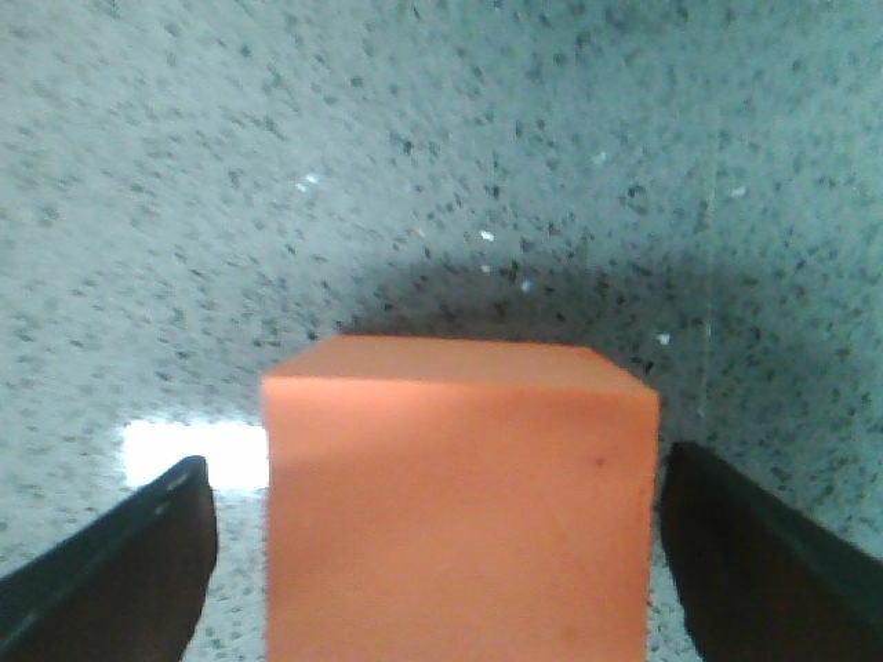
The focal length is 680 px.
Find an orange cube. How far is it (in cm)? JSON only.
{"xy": [461, 483], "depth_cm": 10.5}
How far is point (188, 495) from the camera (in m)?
0.100
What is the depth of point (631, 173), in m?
0.159
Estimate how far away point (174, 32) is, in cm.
16.0
